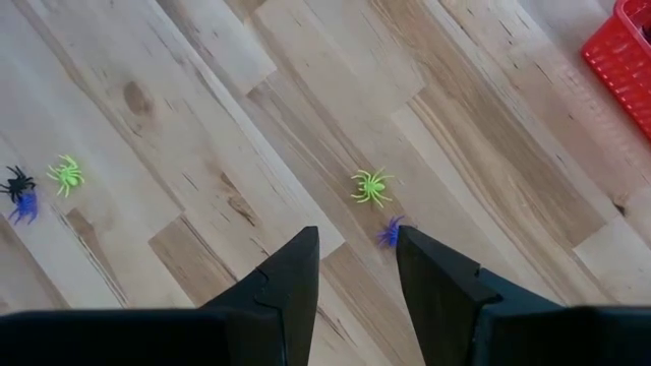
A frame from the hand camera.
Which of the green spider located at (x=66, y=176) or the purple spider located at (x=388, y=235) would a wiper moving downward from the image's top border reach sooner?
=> The green spider.
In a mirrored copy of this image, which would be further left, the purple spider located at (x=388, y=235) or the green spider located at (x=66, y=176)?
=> The purple spider.
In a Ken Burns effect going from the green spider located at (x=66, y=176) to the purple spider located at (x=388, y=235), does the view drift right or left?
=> Right.
